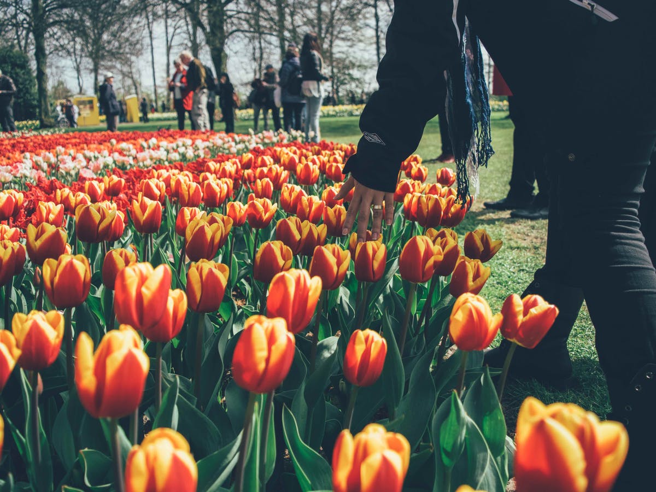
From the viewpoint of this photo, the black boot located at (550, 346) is 2.21 meters away.
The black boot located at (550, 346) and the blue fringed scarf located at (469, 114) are 0.66 meters apart.
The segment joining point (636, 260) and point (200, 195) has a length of 1.27 meters.
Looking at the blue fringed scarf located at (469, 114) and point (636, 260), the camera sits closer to point (636, 260).
